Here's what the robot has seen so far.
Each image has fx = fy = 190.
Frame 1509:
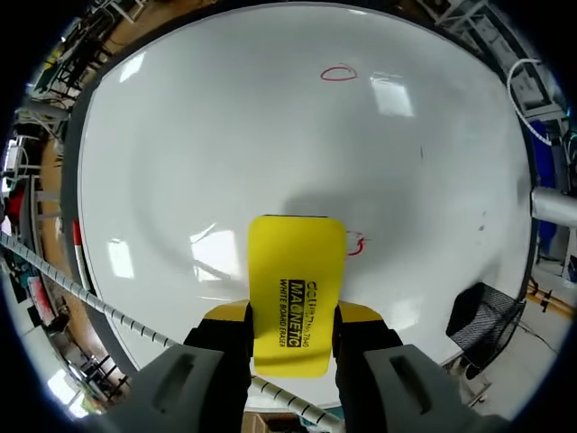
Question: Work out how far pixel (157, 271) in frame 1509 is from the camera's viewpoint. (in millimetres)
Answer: 153 millimeters

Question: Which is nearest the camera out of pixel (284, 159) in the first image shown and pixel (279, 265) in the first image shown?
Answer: Pixel (279, 265) in the first image shown

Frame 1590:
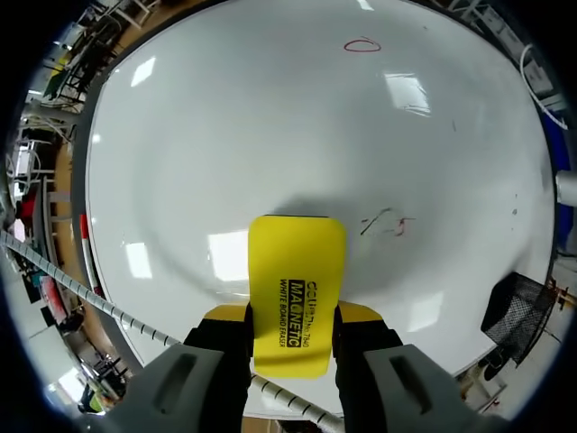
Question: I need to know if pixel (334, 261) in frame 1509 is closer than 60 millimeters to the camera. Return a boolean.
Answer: False

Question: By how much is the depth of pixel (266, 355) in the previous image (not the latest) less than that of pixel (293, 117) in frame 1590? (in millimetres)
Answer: 33 millimeters

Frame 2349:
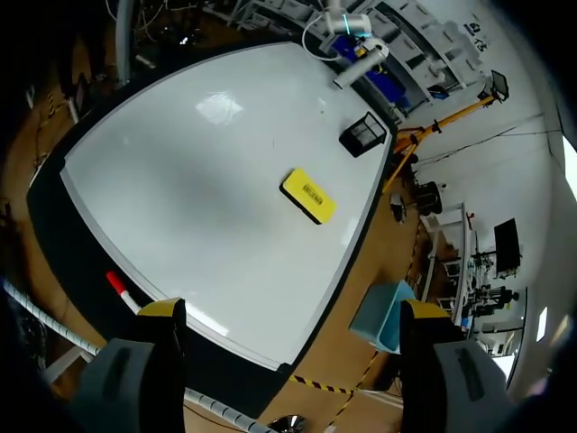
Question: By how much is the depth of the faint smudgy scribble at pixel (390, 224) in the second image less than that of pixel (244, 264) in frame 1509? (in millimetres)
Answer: 31 millimeters

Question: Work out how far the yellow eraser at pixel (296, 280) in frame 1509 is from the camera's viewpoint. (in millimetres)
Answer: 88 millimeters

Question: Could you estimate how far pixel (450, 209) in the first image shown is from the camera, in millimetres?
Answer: 153 millimeters

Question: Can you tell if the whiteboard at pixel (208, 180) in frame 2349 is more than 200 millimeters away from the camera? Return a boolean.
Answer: True

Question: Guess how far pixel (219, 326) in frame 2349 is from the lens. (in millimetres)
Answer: 241 millimeters

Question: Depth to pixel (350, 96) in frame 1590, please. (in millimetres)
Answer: 115 millimeters

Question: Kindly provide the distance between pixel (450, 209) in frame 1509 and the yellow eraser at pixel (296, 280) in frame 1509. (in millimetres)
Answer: 185 millimeters

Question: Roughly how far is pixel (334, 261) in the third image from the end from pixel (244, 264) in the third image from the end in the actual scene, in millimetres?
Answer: 92 millimeters

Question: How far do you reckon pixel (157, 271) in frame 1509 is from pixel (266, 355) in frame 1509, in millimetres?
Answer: 142 millimeters

